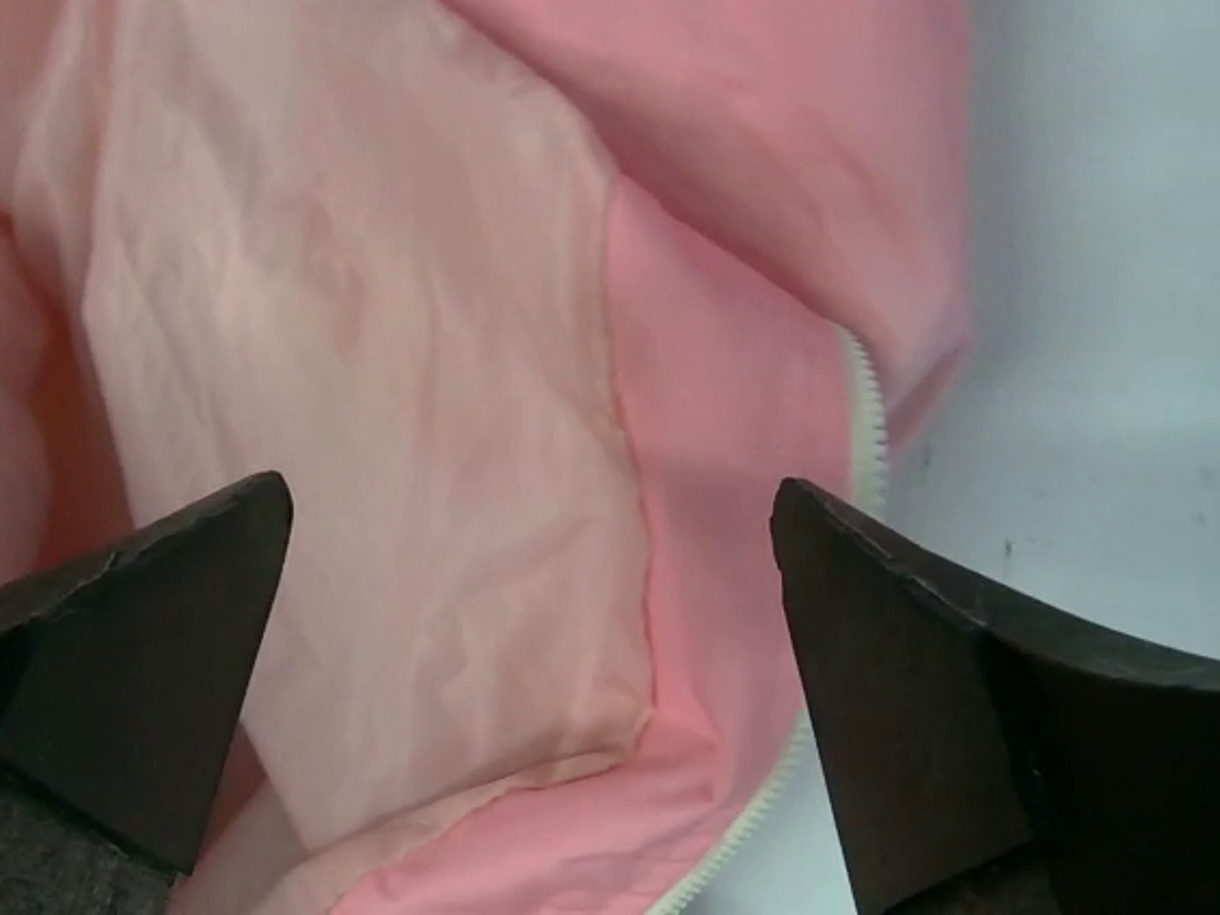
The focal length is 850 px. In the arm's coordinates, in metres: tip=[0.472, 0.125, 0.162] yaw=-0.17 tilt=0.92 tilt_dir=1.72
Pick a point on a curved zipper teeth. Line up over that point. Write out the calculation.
Curved zipper teeth: at (864, 387)
Spot straight below the gripper: (628, 467)
Gap right in the image ≈ 0.053 m
Gap up in the image ≈ 0.019 m
Image right, in the arm's axes = (cos(yaw), sin(yaw)) = (cos(-0.17), sin(-0.17)) = (0.986, -0.169)
Image up, in the arm's axes = (-sin(yaw), cos(yaw)) = (0.169, 0.986)
Move = gap right × image right + gap up × image up = 0.053 × (0.986, -0.169) + 0.019 × (0.169, 0.986) = (0.055, 0.010) m
Target = tip + move = (0.472, 0.125) + (0.055, 0.010) = (0.527, 0.135) m
Length of the move = √(0.055² + 0.010²) = 0.056 m
Lined up already (within 0.02 m)? 0.056 ≥ 0.02, so no
